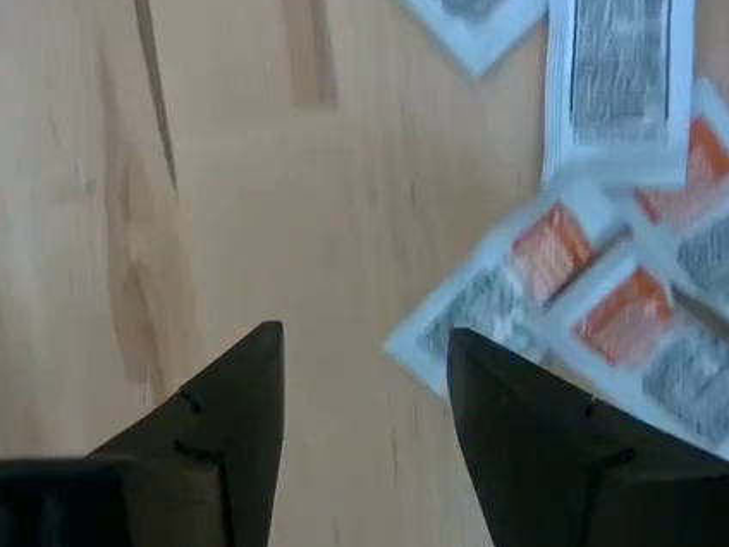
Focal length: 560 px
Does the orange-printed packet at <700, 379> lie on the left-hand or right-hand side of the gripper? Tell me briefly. Right, judging by the image.
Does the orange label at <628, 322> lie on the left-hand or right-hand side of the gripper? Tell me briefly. Right, judging by the image.
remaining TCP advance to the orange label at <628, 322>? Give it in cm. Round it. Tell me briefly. 2 cm forward.
